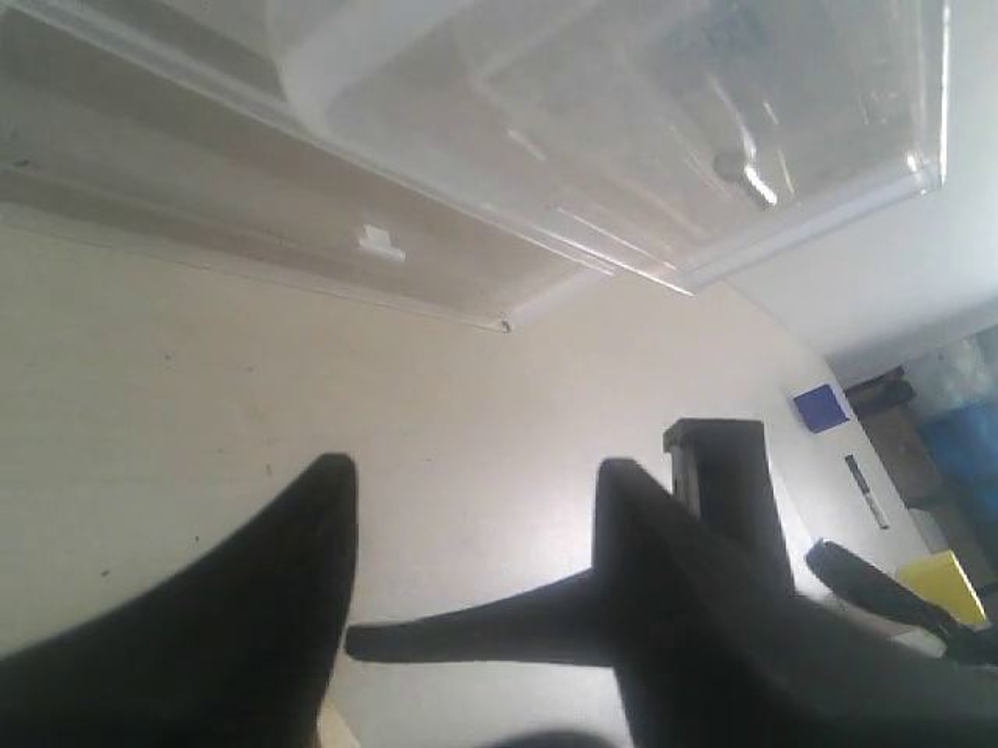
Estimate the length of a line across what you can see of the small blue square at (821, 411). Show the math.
Actual size ≈ 6.8 cm
Endpoints: (811, 389), (829, 427)
Size in the image = √((829 − 811)² + (427 − 389)²) = 42 px
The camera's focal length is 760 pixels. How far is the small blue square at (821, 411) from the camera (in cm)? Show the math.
Distance from the camera = focal length × actual size ÷ size in the image = 760 × 6.8 ÷ 42 = 123.0 cm
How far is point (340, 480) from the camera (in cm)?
10.5
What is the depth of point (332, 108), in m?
0.094
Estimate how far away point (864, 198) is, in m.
0.222
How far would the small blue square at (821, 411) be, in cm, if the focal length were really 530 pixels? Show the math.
Distance from the camera = focal length × actual size ÷ size in the image = 530 × 6.8 ÷ 42 = 85.8 cm
